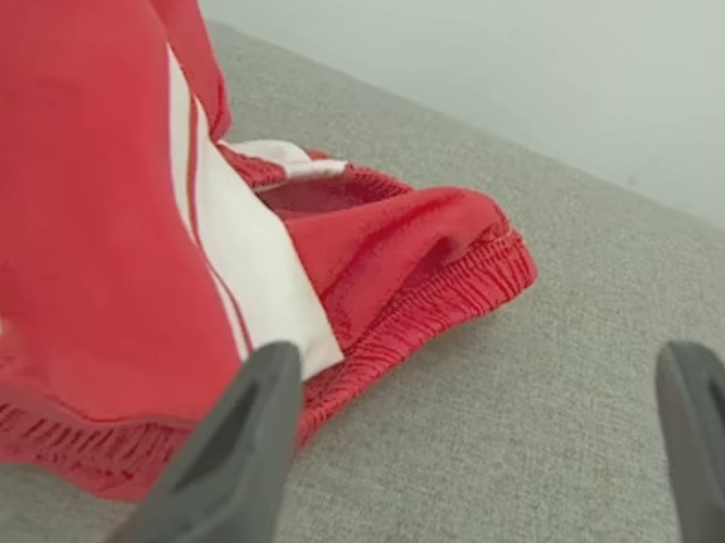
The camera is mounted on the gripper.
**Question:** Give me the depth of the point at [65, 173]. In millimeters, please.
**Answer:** 184

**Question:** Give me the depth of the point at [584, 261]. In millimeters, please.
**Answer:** 322

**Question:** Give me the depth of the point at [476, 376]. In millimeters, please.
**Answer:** 254

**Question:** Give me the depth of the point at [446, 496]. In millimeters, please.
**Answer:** 218

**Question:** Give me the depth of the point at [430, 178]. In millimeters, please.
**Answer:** 344

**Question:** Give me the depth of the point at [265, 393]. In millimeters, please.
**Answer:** 96

